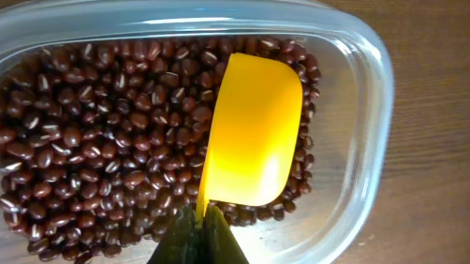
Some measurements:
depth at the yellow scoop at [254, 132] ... 10.3 cm.
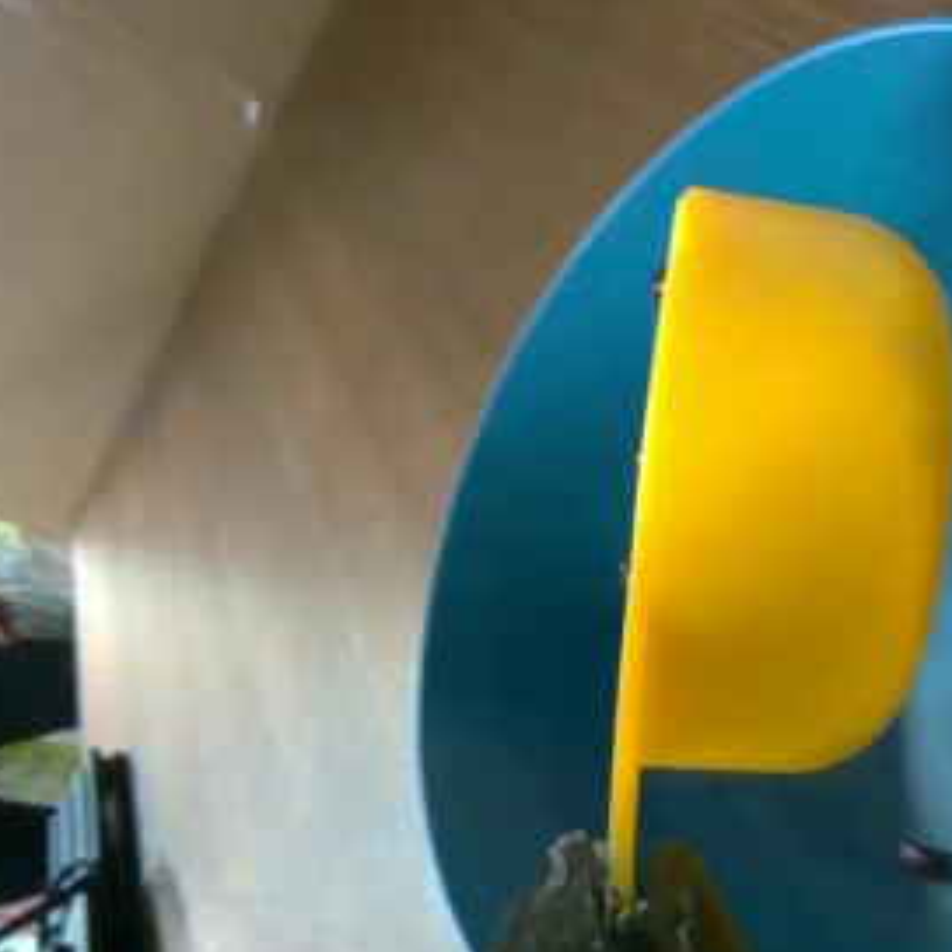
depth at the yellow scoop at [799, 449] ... 10.4 cm.
